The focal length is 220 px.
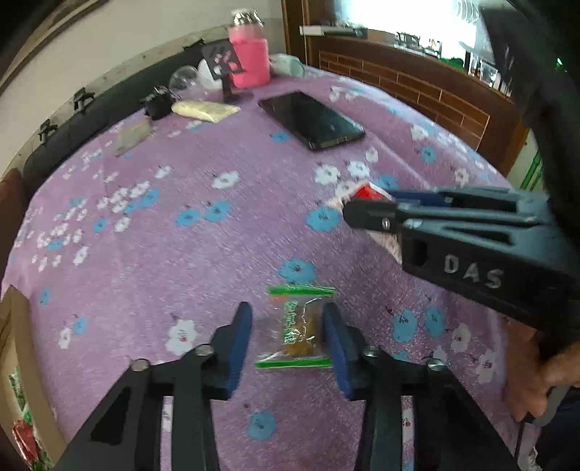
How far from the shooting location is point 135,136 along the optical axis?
0.301 m

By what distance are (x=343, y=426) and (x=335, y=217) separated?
142 mm

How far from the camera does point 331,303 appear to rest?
0.389 ft

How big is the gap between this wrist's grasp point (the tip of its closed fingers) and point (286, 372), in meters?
0.039

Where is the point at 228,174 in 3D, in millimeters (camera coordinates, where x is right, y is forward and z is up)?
(-56, 204, 74)

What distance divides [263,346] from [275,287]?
3.8cm

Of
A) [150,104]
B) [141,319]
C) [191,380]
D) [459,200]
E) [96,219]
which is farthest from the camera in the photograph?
[150,104]

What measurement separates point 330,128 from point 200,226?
0.178 meters

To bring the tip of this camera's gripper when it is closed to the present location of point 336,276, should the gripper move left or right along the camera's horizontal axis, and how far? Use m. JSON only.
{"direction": "right", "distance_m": 0.032}

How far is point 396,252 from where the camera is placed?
142 millimetres

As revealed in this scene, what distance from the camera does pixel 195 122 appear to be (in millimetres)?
291

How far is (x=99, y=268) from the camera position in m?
0.157

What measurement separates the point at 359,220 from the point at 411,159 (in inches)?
5.67

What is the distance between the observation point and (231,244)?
0.161 m

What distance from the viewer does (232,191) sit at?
0.191 metres

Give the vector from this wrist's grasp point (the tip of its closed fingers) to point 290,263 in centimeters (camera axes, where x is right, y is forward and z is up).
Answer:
(0.3, 1.8, 2.6)

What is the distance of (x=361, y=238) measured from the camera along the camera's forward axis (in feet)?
0.505

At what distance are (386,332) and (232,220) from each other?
0.451 feet

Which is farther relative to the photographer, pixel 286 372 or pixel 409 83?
pixel 409 83

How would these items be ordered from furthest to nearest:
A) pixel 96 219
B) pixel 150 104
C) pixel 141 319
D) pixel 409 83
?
1. pixel 409 83
2. pixel 150 104
3. pixel 96 219
4. pixel 141 319

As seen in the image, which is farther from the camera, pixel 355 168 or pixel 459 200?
pixel 355 168

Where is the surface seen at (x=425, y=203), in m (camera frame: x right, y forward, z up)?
(0.084, 0.114, 0.028)

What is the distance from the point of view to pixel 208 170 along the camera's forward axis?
0.213m

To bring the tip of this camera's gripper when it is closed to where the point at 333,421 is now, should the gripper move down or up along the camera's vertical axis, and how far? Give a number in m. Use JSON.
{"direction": "down", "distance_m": 0.058}

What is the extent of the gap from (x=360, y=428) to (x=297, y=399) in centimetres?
4.1

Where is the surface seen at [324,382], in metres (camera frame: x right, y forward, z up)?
(0.021, 0.106, -0.073)

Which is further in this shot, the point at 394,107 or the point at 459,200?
the point at 394,107
